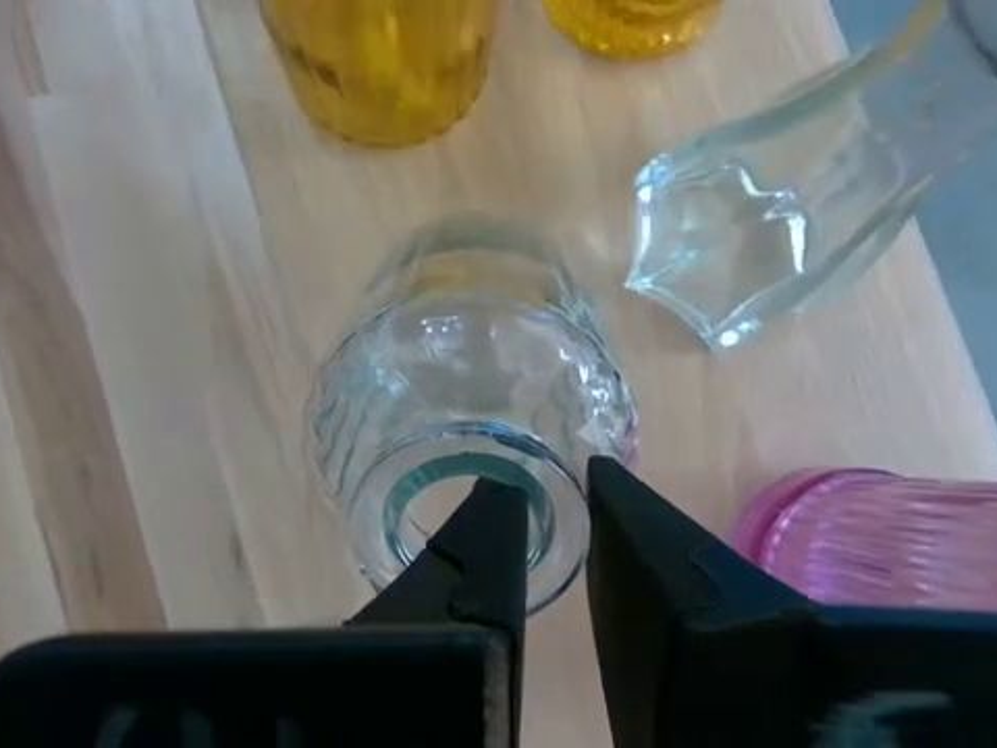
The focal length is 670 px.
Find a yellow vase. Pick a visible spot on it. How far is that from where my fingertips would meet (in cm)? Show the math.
Where the fingertips would meet: pixel (554, 489), depth ≈ 10.9 cm
Yellow vase: pixel (385, 59), depth ≈ 15.5 cm
Ahead = object depth - fingertip depth = 15.5 - 10.9 = 4.6 cm
Right of the fingertips ≈ -3.5 cm
Down from the fingertips ≈ -9.2 cm
Straight-line distance = √(ahead² + right² + down²) = √(4.6² + (-3.5)² + (-9.2)²) = 10.9 cm
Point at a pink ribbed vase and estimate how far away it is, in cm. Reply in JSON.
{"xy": [875, 539], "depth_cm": 14.7}
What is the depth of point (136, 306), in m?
0.334
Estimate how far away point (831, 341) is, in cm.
20.6
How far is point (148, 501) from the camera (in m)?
0.324
